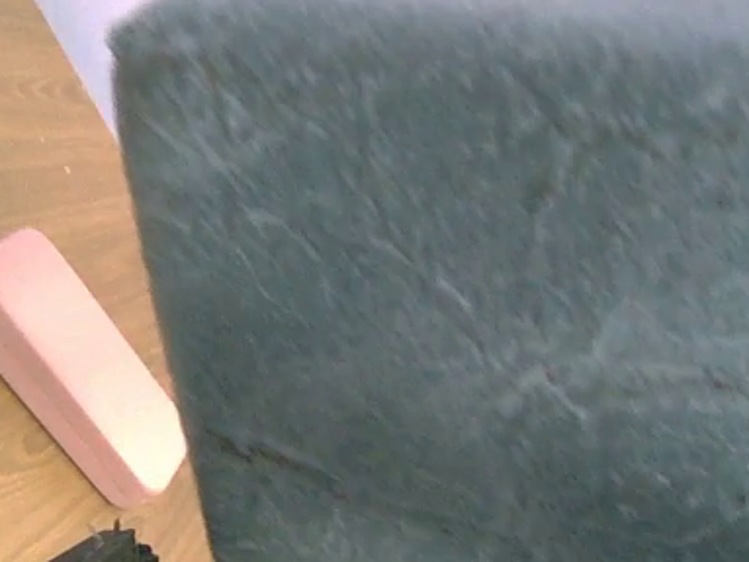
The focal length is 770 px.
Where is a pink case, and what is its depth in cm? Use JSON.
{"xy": [18, 300], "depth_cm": 39.5}
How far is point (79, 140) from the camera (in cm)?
57.1
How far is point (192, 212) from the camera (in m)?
0.059
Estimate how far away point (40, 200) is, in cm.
49.9
